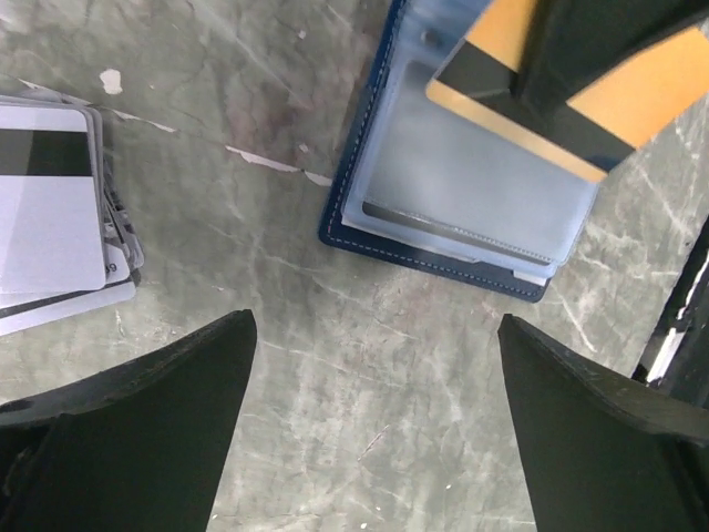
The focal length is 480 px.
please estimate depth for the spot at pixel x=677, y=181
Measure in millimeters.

about 208 mm

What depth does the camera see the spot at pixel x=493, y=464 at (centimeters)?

about 23 cm

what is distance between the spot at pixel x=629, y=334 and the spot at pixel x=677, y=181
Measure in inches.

about 3 in

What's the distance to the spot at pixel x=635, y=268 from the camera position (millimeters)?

about 217 mm

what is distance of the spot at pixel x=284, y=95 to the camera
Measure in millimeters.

about 163 mm

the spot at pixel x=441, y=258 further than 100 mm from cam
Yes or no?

yes

